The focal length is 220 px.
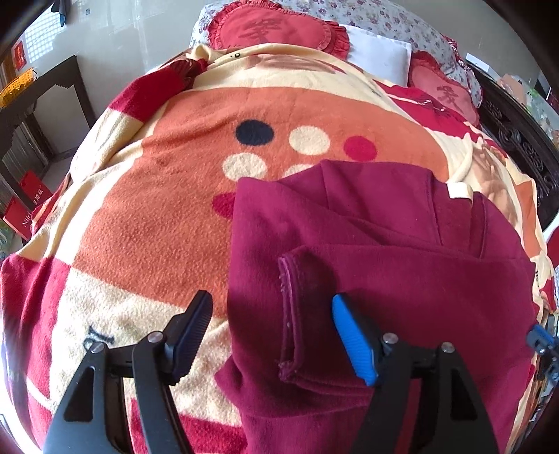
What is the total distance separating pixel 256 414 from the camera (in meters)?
0.083

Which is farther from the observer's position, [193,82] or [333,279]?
[193,82]

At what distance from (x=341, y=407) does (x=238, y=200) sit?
149 millimetres

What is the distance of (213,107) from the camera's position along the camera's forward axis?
0.621 feet

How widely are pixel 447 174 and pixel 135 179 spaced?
317mm

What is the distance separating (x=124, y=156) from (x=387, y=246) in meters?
0.254

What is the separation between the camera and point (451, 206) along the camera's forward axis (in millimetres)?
149

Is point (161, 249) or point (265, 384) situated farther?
point (161, 249)

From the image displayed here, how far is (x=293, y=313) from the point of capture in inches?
4.04

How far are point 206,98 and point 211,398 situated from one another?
280mm

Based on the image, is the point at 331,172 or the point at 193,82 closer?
the point at 331,172

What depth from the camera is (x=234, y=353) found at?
0.337ft

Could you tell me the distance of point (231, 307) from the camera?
4.54 inches

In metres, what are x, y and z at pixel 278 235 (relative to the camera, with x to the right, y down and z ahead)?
(0.005, -0.002, 0.127)

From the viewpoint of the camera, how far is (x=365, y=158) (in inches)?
6.89

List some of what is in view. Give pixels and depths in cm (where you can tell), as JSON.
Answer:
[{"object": "dark side table", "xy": [35, 95]}, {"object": "maroon fleece garment", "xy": [384, 265], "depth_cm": 11.8}, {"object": "white pillow", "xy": [380, 59]}, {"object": "sleeve cuff", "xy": [289, 314], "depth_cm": 10.4}, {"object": "white neck label", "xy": [458, 191]}]

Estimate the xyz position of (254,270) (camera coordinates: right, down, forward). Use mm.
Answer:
(-9, 18, 120)

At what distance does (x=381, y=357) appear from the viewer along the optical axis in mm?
64
